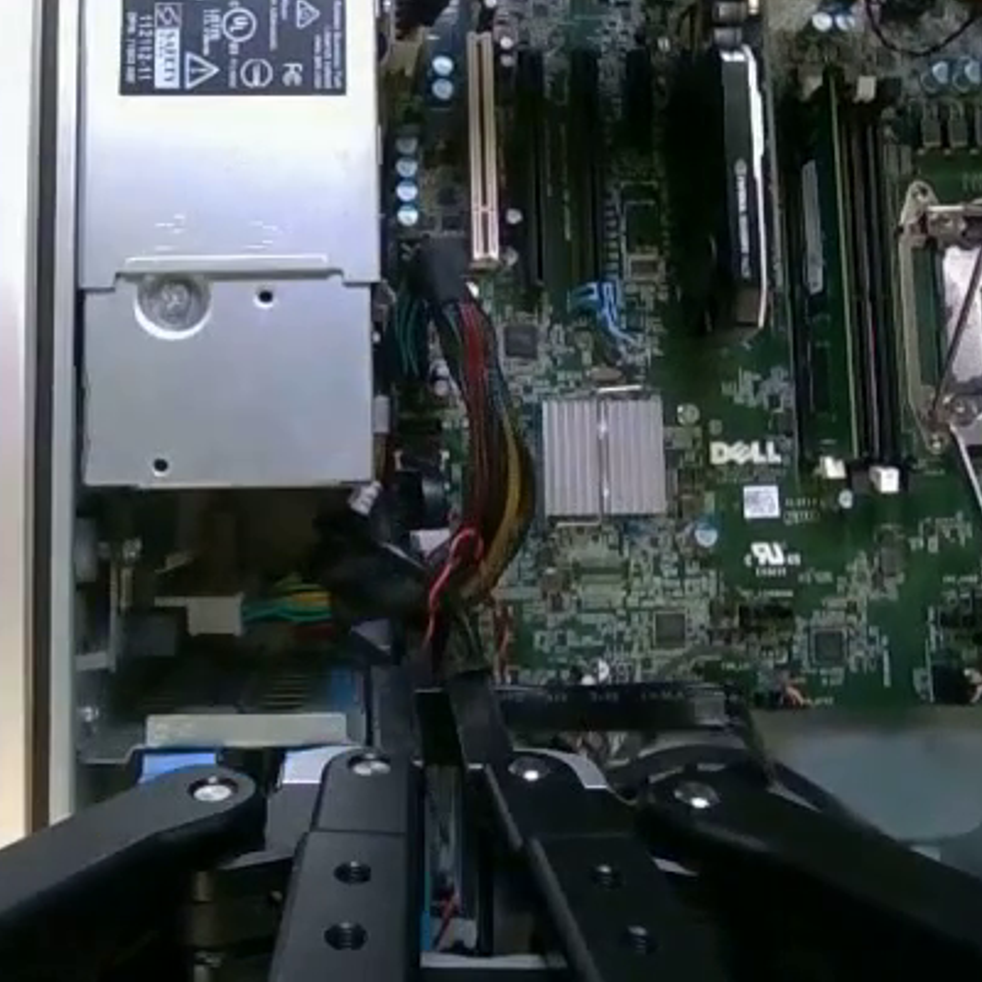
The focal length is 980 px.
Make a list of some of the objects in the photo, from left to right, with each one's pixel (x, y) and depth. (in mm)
1. multicolored cable bundle: [290, 600], 286 mm
2. multicolored cable bundle: [497, 511], 287 mm
3. corrugated metal panel: [602, 455], 349 mm

